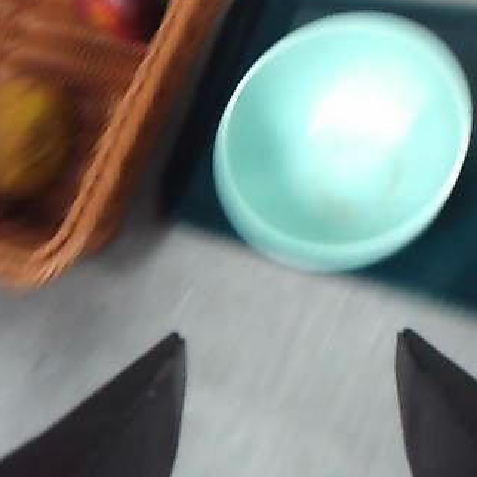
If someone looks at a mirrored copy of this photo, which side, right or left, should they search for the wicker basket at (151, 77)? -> right
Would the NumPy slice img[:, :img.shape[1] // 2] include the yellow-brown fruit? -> yes
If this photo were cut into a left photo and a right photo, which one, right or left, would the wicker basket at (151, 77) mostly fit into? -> left
